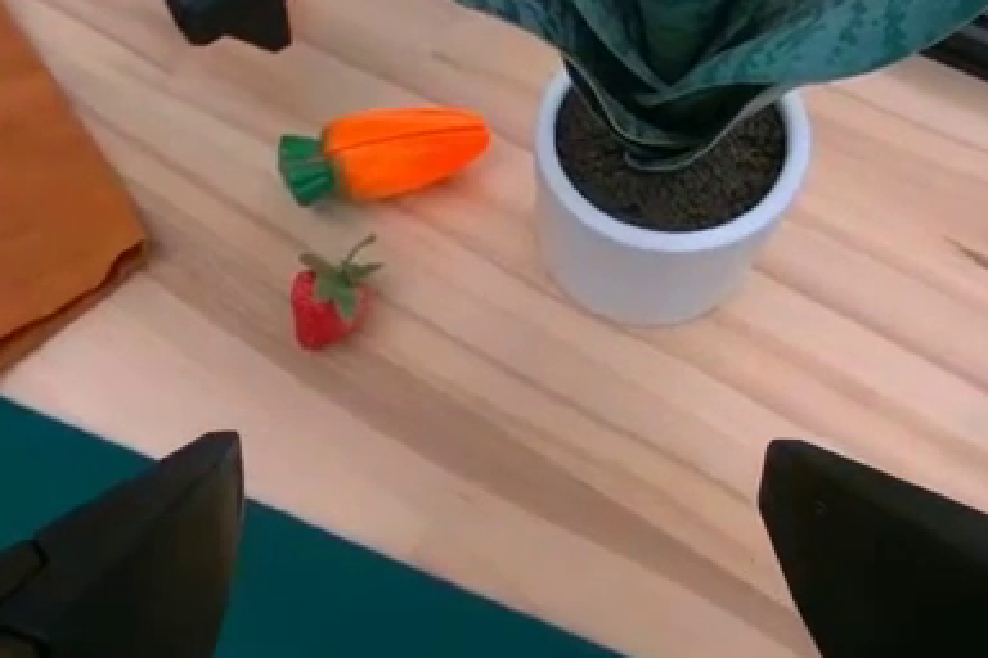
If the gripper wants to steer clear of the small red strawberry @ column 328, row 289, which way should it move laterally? right
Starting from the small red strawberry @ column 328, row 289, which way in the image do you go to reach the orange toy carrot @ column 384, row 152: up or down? up
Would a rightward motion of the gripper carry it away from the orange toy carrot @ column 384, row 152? Yes
